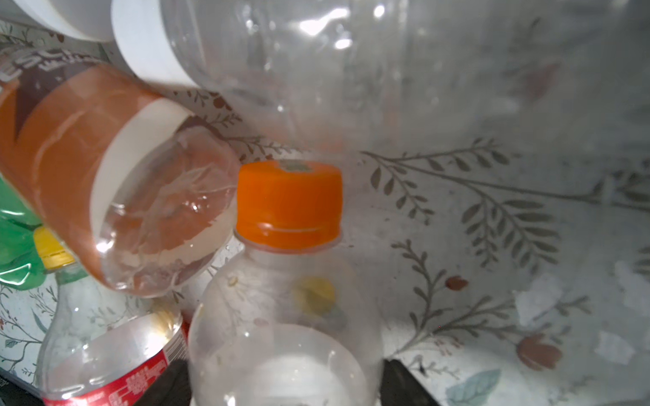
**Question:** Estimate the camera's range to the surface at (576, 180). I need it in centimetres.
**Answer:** That's 9.1cm.

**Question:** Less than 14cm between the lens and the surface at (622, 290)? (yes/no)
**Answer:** yes

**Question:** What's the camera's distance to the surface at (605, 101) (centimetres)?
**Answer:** About 8.6cm from the camera.

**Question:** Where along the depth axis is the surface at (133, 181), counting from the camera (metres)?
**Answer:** I'd estimate 0.066m.

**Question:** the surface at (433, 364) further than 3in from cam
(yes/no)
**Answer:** yes

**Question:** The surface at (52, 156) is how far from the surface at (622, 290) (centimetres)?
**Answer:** Estimated: 16.2cm.

